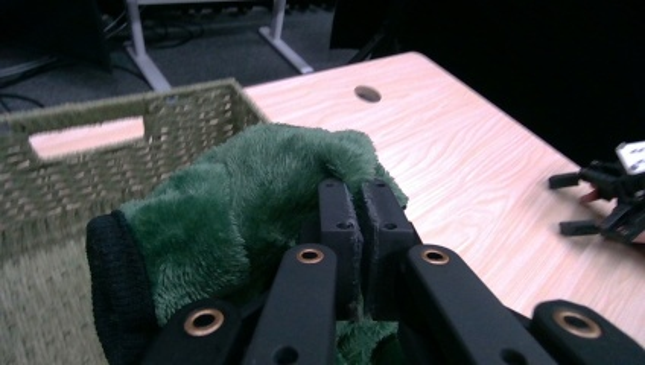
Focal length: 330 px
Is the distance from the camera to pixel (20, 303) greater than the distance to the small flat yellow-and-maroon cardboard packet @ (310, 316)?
Not in frame.
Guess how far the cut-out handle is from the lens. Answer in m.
0.38 m.
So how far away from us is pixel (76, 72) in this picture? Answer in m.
1.41 m.
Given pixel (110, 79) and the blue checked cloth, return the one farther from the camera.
Can't see any blue checked cloth.
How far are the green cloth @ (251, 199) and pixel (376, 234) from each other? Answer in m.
0.05 m.
